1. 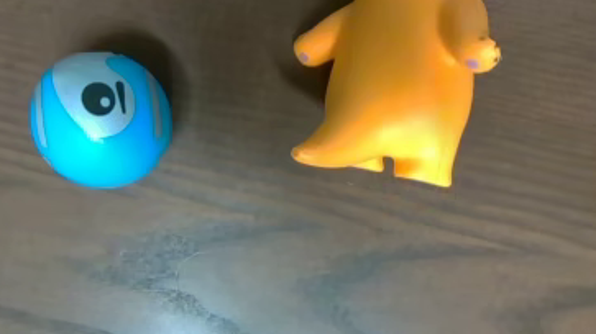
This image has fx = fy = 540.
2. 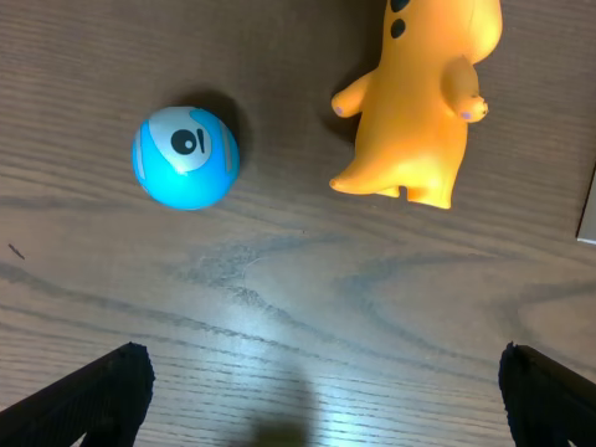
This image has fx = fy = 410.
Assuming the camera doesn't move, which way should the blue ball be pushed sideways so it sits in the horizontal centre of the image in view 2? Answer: right
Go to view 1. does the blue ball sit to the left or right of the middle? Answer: left
